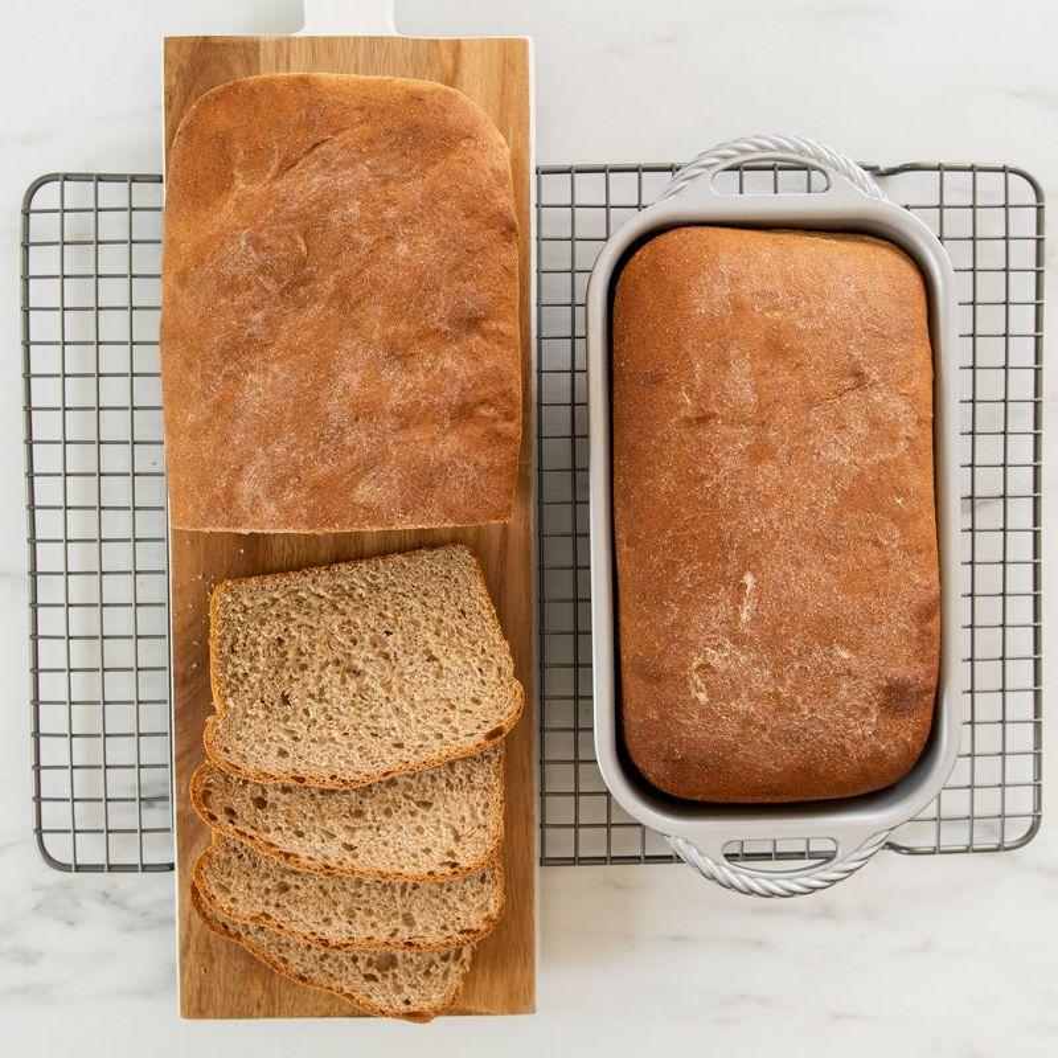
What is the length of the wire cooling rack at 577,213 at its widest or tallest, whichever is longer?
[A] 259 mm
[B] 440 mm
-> B
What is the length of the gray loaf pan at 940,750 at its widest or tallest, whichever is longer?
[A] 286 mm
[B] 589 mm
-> A
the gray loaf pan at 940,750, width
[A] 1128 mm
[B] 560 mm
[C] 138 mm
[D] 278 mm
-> C
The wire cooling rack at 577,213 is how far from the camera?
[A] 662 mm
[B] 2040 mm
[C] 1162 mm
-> A
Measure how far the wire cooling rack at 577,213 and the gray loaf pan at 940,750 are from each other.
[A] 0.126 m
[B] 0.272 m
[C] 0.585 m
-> B
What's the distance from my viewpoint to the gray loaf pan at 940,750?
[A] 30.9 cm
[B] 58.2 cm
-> B
